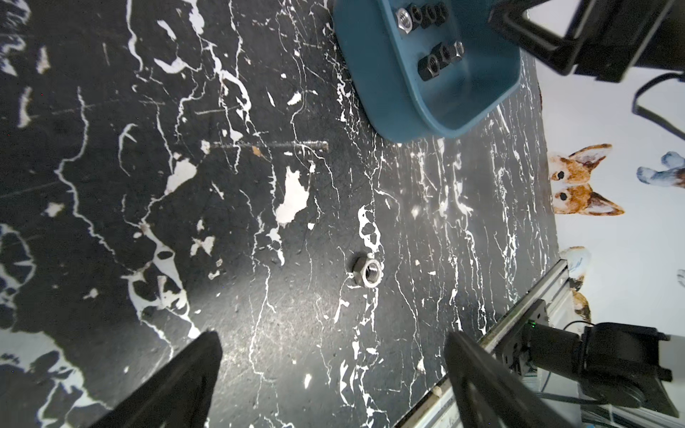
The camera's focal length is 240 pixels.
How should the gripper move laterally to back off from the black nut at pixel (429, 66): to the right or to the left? left
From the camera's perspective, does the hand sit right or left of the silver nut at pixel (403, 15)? left
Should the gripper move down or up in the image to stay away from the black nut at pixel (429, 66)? down
